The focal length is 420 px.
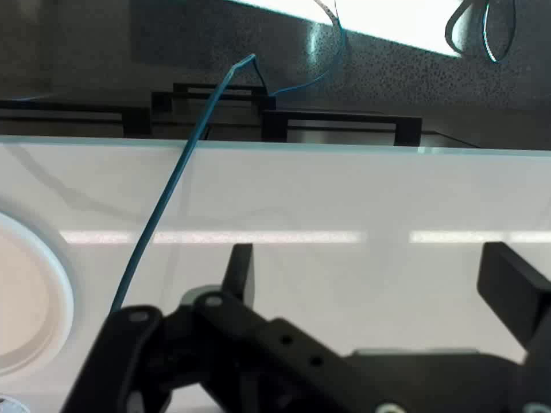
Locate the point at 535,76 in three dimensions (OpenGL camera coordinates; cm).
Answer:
(81.2, 40.6, -128.8)

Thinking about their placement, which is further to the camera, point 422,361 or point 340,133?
point 340,133

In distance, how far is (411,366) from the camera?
0.299 ft

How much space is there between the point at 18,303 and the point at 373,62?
42.74 inches

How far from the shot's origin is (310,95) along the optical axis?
1243 millimetres

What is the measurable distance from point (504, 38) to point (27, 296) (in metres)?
1.37

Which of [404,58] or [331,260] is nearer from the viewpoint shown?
[331,260]

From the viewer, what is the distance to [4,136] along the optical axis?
43.1 centimetres

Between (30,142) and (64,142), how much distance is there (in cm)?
3.1

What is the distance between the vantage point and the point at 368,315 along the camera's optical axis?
541 millimetres

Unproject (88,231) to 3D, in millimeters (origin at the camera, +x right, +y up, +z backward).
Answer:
(-202, -27, -462)

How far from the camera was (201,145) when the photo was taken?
44.5cm

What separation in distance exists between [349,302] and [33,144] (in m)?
0.40

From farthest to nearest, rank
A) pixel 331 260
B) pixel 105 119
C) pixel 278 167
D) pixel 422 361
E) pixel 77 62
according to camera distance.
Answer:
pixel 77 62, pixel 105 119, pixel 331 260, pixel 278 167, pixel 422 361

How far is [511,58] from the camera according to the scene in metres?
1.26

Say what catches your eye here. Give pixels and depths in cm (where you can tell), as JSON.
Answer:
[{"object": "plate", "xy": [0, 280], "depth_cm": 47.2}, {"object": "cable", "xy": [170, 187]}]

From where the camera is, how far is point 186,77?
1.21m

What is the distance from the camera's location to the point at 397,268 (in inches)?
20.46
